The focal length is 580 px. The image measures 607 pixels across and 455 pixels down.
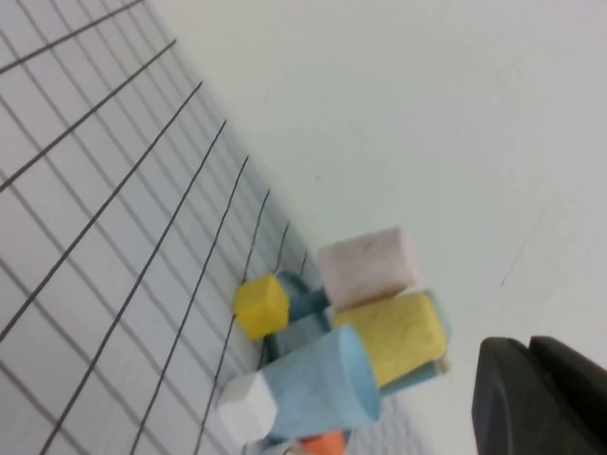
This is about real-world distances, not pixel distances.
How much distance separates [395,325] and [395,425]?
13.78 inches

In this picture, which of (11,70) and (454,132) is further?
(454,132)

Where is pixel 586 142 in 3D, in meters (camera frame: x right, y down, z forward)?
(0.316, -0.102, 0.653)

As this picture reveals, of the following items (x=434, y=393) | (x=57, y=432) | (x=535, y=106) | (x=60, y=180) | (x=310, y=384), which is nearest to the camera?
(x=57, y=432)

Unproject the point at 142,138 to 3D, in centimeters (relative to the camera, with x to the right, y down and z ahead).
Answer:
(-13.2, -7.7, 47.3)

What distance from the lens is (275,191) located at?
0.719 m

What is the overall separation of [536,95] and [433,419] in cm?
54.0

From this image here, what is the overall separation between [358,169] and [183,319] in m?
0.346

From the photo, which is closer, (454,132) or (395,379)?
(395,379)

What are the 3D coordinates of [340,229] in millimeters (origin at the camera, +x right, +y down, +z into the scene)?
(46, -4, 742)

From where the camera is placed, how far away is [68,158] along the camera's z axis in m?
0.372

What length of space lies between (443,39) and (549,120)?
15.4cm

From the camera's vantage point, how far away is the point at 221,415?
1.339 feet

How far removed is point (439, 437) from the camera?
951mm

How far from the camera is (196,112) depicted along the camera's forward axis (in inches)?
23.85

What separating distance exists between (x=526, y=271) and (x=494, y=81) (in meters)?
0.262

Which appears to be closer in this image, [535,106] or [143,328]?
[143,328]

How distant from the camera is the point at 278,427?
444 mm

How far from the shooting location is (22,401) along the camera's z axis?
0.265 m

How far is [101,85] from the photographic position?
0.448 m

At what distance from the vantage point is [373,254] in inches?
21.42

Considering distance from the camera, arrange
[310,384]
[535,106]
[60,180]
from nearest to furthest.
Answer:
[60,180], [310,384], [535,106]

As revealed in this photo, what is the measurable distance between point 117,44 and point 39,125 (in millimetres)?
174
